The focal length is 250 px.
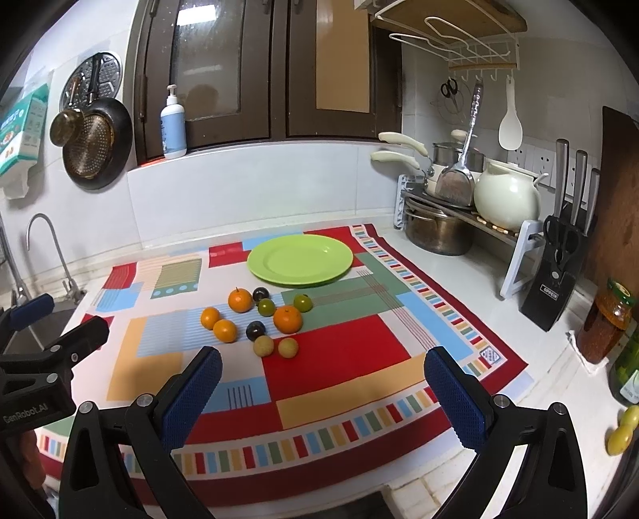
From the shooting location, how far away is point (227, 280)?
1.521 ft

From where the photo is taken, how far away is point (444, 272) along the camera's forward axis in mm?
496

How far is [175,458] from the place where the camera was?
16.6 centimetres

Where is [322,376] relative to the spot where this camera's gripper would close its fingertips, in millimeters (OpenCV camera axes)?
(-2, 87, 150)

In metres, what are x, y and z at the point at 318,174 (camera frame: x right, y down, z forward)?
(-0.012, -0.250, 0.580)

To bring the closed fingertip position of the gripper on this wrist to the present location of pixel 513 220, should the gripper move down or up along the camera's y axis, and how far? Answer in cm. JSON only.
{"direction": "up", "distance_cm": 13.7}

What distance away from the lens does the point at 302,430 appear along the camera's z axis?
21.6cm

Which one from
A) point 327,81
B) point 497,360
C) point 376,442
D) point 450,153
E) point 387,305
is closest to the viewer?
point 376,442

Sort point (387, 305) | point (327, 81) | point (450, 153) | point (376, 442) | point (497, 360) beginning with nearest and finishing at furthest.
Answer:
point (376, 442)
point (497, 360)
point (387, 305)
point (450, 153)
point (327, 81)

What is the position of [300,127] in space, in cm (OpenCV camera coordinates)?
(-5.9, -38.3, 56.0)

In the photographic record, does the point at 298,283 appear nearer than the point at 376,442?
No

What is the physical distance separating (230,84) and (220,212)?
34.5 centimetres

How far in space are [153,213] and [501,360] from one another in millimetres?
757

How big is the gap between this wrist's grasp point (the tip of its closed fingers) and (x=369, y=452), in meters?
0.16

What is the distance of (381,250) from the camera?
22.83 inches

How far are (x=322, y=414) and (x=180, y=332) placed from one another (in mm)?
249

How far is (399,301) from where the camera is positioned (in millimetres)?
408

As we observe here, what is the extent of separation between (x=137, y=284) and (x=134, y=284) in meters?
0.01

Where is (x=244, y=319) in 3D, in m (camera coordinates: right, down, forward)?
(-0.122, 0.070, 0.366)

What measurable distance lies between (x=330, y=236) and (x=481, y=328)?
1.356ft

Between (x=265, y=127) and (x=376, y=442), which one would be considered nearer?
(x=376, y=442)

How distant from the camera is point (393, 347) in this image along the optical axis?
1.046ft

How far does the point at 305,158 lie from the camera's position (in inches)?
21.59

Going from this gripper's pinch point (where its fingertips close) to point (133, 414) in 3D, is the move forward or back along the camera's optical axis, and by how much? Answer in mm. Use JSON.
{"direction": "back", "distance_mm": 78}

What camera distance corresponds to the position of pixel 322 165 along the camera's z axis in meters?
0.57

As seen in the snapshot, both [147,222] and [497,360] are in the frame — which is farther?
[147,222]

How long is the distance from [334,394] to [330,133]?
2.030 feet
